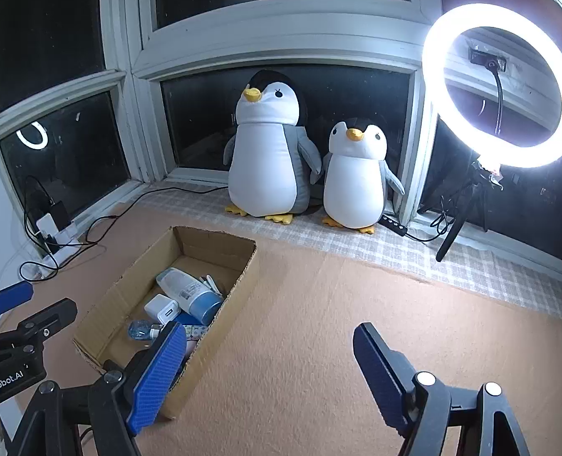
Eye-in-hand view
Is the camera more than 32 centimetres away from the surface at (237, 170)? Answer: yes
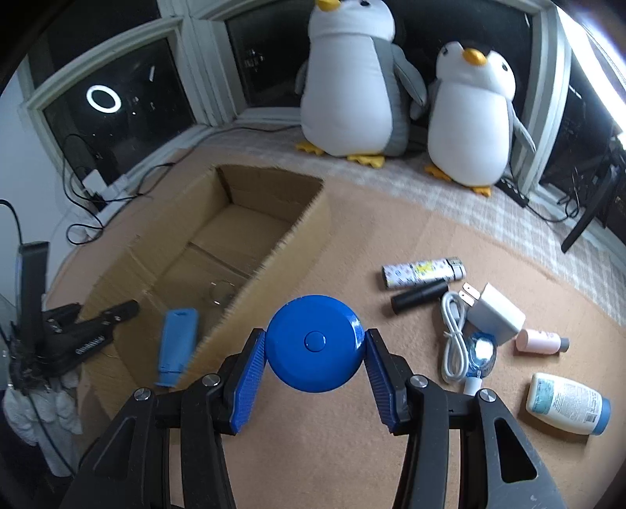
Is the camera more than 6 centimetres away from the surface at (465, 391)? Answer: yes
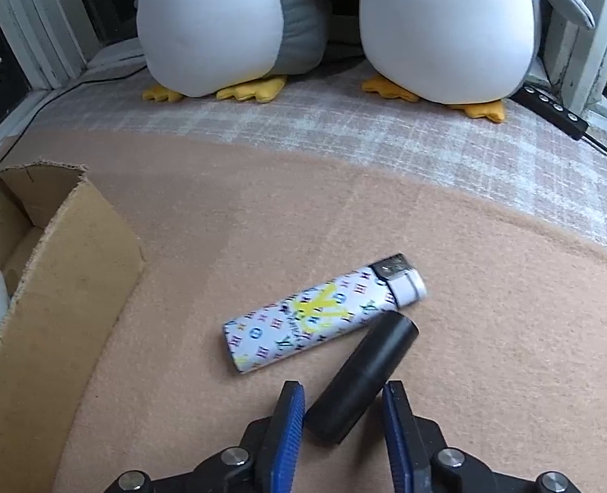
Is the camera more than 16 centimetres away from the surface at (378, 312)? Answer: no
